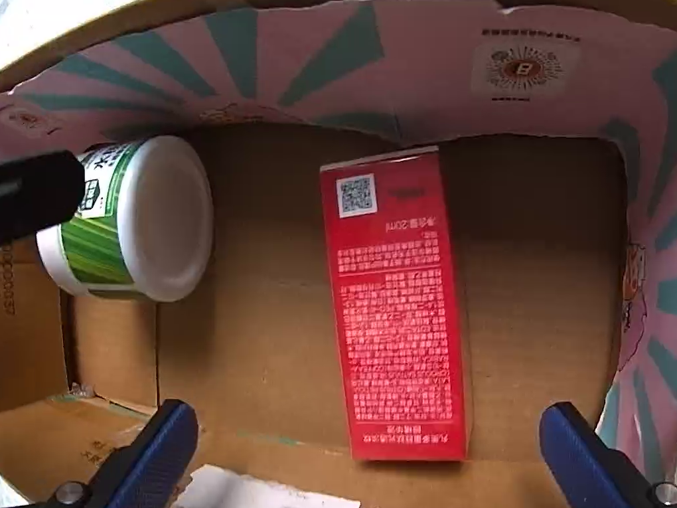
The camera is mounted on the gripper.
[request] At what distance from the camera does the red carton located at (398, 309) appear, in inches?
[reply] 5.0
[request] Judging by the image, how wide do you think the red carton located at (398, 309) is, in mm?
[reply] 40
